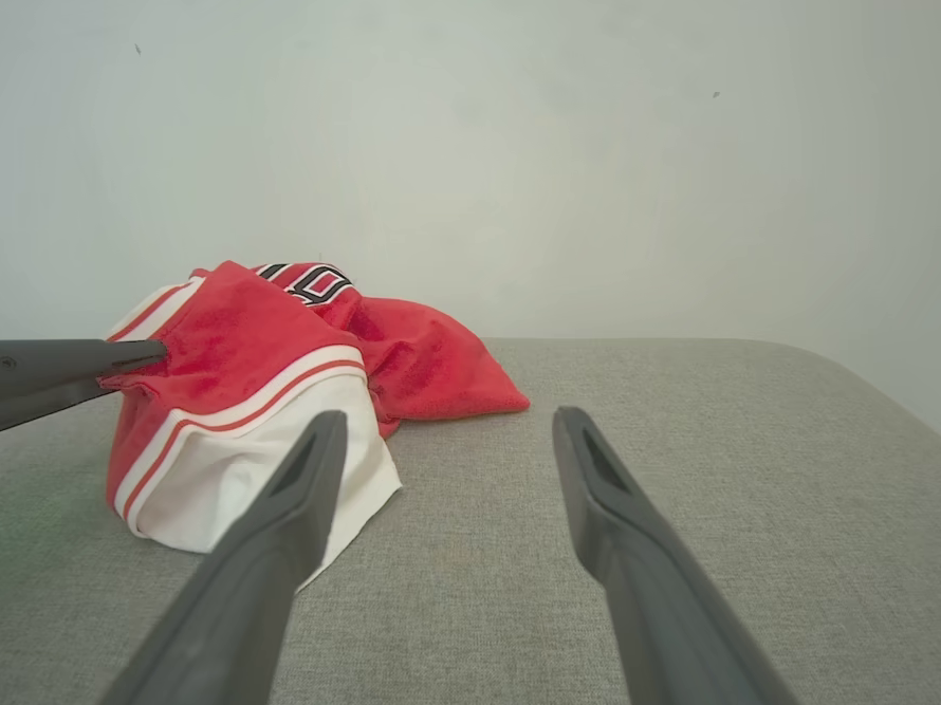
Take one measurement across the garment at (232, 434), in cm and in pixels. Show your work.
Physical size ≈ 19.2 cm
Edges: (126, 520), (400, 301)
Apparent size = √((400 − 126)² + (520 − 301)²) = 351 px
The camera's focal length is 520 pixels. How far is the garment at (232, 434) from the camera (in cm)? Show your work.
Depth = focal length × physical size ÷ apparent size = 520 × 19.2 ÷ 351 = 28.4 cm
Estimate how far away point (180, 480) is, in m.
0.228
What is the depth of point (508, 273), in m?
0.601
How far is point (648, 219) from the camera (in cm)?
57.1
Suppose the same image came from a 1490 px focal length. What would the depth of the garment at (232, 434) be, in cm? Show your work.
Depth = focal length × physical size ÷ apparent size = 1490 × 19.2 ÷ 351 = 81.5 cm
